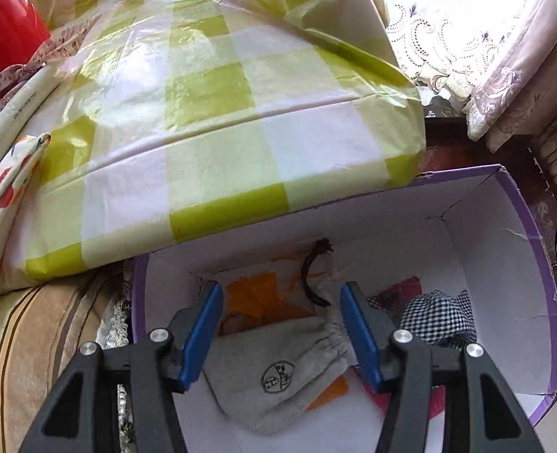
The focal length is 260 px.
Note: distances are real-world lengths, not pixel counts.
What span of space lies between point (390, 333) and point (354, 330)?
0.062ft

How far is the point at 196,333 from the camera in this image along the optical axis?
8.2 cm

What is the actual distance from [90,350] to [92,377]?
14 millimetres

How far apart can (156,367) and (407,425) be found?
0.07 metres

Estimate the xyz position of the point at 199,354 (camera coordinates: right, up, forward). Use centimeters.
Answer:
(-2.8, -4.5, 8.0)

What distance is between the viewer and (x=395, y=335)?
2.89 inches

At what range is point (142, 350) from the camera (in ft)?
0.22

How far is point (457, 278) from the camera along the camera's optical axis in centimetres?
23.6

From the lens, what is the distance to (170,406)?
5.3 centimetres

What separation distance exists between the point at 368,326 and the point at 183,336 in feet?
0.21

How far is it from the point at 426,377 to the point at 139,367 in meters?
0.08

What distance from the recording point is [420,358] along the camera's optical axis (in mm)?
62

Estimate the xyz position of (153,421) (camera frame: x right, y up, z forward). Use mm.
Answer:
(-30, -47, 43)

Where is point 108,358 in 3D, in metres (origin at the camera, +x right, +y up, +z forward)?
(-0.059, -0.046, 0.066)

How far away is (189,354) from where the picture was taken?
0.07 metres

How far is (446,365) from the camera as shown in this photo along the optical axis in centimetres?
6.1

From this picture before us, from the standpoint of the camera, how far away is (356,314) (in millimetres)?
93
